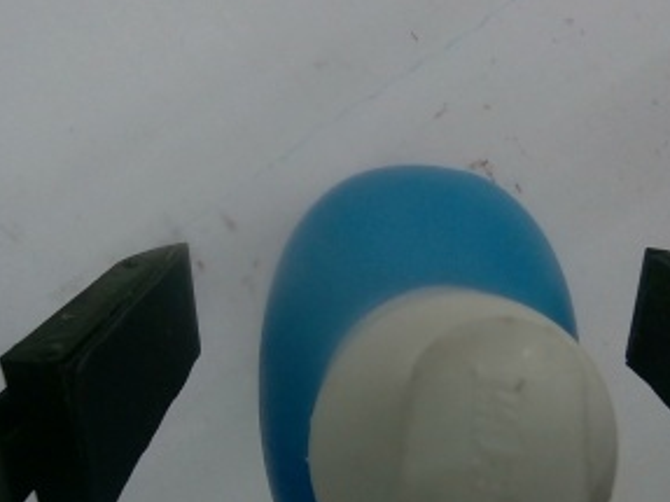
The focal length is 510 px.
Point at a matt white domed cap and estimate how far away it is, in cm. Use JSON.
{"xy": [463, 426], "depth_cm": 4.3}
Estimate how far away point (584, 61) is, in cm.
24.8
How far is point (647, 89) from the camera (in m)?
0.25
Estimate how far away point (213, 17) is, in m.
0.24
